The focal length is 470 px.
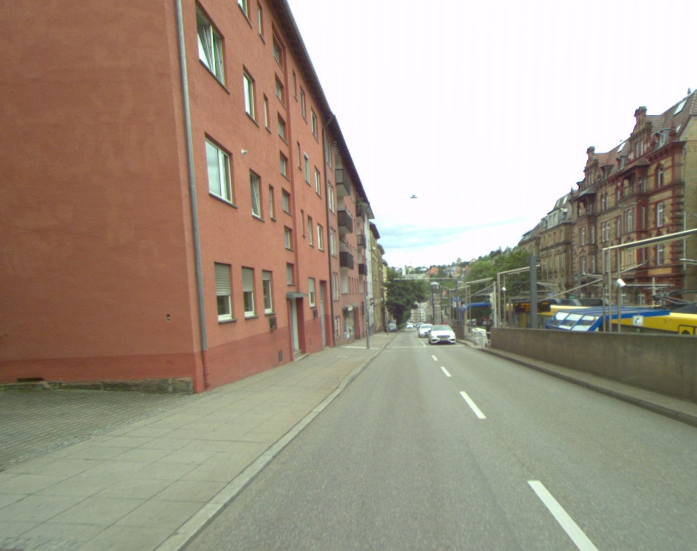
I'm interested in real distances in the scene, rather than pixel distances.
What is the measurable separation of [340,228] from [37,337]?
77.7 ft

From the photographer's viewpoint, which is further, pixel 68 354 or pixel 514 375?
pixel 514 375

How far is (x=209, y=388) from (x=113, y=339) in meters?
2.07

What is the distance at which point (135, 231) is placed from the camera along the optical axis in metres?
9.88

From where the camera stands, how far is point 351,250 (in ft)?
128

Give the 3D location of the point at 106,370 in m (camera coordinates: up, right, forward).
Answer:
(-1.97, -4.78, 9.92)

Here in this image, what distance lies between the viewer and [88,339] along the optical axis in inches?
392

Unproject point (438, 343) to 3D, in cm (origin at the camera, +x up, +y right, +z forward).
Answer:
(-523, 700, 3478)

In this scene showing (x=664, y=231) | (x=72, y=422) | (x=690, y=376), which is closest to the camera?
(x=690, y=376)

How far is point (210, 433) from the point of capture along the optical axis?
23.1 feet

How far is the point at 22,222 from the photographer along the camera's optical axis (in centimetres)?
1018

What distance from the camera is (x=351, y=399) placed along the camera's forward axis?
10336 mm

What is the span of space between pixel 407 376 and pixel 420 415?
5.89m

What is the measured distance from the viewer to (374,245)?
2667 inches

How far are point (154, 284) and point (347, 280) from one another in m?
26.6

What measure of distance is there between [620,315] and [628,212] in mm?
40507

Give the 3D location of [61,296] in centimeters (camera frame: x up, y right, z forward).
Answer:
(-49, -559, 1009)

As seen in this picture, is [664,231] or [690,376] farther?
[664,231]

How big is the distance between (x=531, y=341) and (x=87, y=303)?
13.2 m

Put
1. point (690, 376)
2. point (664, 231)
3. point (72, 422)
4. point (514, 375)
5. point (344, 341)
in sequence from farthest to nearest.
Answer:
1. point (664, 231)
2. point (344, 341)
3. point (514, 375)
4. point (72, 422)
5. point (690, 376)

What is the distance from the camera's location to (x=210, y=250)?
11.0 metres

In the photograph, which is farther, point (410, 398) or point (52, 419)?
point (410, 398)

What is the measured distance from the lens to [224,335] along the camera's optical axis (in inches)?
450
